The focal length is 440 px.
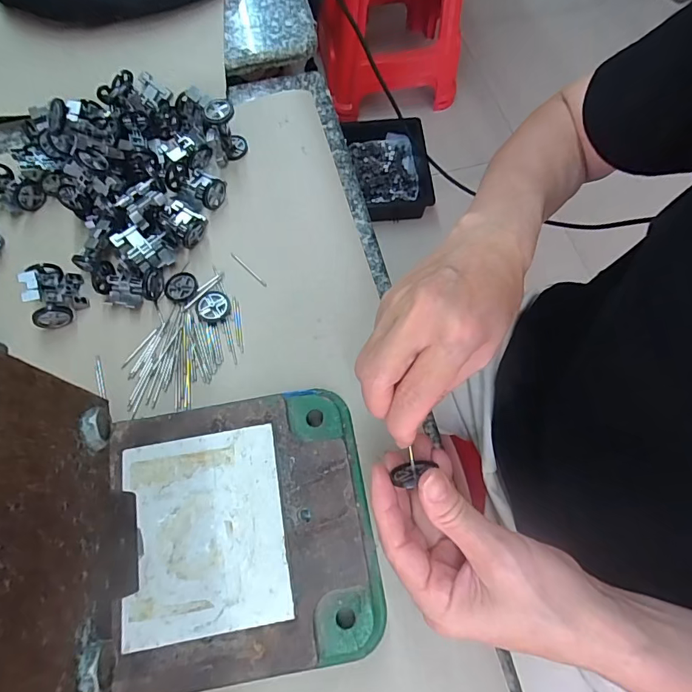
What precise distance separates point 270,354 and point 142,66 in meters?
0.351

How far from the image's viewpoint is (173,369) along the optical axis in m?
0.341

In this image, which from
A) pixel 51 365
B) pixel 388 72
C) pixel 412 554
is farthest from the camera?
pixel 388 72

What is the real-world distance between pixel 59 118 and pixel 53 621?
36.6 cm

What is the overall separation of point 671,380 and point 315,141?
0.353 m

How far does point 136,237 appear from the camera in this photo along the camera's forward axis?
352 mm

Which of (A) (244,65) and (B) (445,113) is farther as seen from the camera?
(B) (445,113)

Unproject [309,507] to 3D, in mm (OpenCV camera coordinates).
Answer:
(-22, 98, 270)

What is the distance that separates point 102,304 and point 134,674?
0.258 m

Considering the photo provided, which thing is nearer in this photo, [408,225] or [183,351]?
[183,351]

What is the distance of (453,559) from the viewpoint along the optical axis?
248mm

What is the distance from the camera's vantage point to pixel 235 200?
1.307ft

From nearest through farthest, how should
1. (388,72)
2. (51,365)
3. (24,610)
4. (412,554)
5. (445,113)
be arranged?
(24,610)
(412,554)
(51,365)
(388,72)
(445,113)

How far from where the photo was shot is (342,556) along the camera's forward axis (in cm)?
26.1

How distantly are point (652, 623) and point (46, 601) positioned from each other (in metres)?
0.269

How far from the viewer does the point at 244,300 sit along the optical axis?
0.362 metres

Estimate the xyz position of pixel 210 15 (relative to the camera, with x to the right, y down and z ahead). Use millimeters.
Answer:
(-144, -353, 448)

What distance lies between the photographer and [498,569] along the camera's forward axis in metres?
0.215

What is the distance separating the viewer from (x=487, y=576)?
21.9 cm

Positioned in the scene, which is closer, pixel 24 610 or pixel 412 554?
pixel 24 610

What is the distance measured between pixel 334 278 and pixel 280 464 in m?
0.165

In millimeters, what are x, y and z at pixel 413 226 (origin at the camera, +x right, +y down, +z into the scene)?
(185, -329, 1190)

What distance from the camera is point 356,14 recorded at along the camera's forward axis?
1097mm
